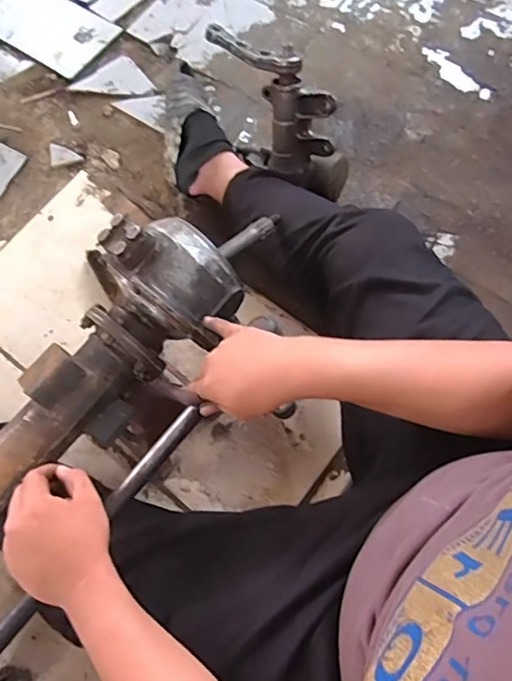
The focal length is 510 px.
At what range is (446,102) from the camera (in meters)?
1.067

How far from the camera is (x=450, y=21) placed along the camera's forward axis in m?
1.138

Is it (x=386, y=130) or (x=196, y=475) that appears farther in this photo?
(x=386, y=130)

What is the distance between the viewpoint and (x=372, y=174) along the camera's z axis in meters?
1.039

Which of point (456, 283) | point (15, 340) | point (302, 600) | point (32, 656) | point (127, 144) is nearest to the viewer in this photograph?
point (302, 600)

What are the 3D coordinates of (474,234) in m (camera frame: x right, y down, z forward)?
(0.413, -0.201, 0.973)

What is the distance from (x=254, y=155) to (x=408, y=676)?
0.904m

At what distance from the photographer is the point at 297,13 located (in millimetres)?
1186

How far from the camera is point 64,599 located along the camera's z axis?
49.5cm

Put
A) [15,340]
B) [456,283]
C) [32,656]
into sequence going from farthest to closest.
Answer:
[15,340] → [32,656] → [456,283]

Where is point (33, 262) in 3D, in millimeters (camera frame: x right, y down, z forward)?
(-449, -158, 1038)

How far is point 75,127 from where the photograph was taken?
3.718 feet

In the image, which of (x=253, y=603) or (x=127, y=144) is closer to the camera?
(x=253, y=603)

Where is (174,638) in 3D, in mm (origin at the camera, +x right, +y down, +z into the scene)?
(-78, 285, 493)

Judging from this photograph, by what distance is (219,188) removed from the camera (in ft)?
3.188

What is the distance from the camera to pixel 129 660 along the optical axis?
0.454m

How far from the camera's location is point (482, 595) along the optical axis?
291 millimetres

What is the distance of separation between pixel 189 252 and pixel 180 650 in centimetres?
42.4

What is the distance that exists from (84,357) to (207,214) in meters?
0.482

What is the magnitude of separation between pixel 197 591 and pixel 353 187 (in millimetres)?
803

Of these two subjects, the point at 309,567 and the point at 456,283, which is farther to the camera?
the point at 456,283

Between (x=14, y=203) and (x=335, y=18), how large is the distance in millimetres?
823

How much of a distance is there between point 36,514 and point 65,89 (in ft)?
3.314
